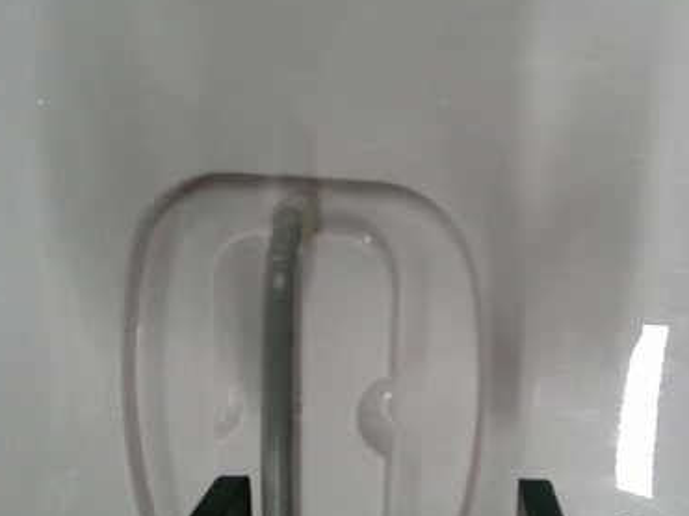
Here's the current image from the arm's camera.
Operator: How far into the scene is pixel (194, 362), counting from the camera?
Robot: 20 centimeters
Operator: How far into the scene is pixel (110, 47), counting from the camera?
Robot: 18 centimeters
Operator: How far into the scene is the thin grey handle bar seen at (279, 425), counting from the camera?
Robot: 19 centimeters
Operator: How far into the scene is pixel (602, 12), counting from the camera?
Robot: 16 centimeters
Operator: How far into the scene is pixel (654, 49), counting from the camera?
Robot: 16 centimeters
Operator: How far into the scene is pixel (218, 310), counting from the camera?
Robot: 19 centimeters
